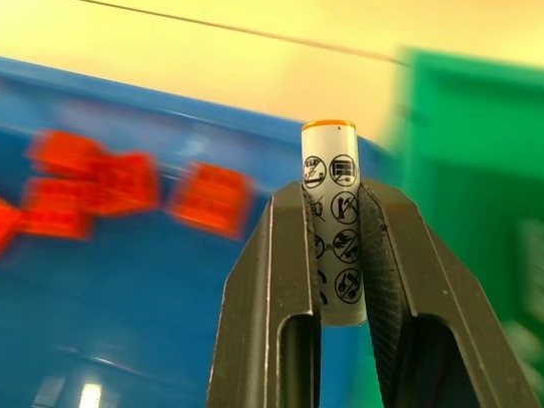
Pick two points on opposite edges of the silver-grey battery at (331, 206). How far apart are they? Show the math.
Physical size ≈ 4.7 cm
Endpoints: (328, 120), (337, 325)
Apparent size = √((337 − 328)² + (325 − 120)²) = 205 px
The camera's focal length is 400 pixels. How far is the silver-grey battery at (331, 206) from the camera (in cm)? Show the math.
Distance = focal length × physical size ÷ apparent size = 400 × 4.7 ÷ 205 = 9.2 cm
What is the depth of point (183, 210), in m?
0.203
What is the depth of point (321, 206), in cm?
9.1
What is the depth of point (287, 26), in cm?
27.8
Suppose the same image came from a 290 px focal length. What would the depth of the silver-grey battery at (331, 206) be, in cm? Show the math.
Distance = focal length × physical size ÷ apparent size = 290 × 4.7 ÷ 205 = 6.6 cm
